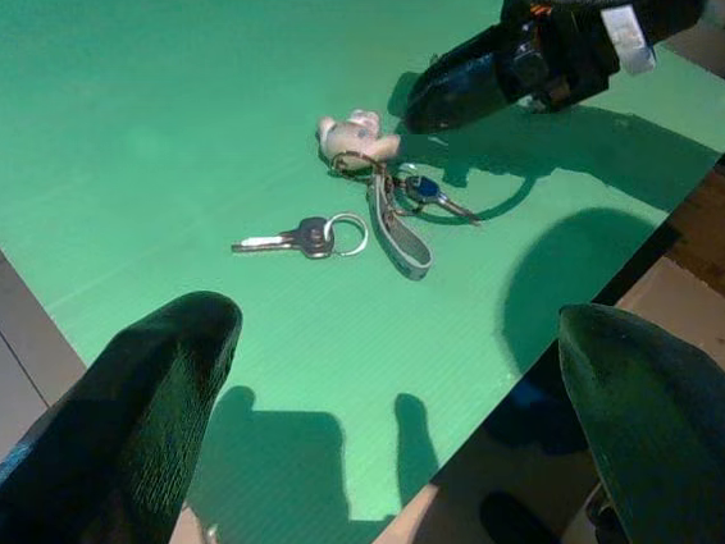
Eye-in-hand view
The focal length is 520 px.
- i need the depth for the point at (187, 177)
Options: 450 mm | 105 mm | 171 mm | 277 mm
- 277 mm
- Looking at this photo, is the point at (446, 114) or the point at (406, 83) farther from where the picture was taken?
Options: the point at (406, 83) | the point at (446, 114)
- the point at (406, 83)
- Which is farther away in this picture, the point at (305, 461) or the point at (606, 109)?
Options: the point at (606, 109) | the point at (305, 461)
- the point at (606, 109)
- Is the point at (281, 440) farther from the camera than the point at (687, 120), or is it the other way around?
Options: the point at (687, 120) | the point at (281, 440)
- the point at (687, 120)
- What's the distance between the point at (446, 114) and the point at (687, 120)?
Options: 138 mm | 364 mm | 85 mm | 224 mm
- 224 mm
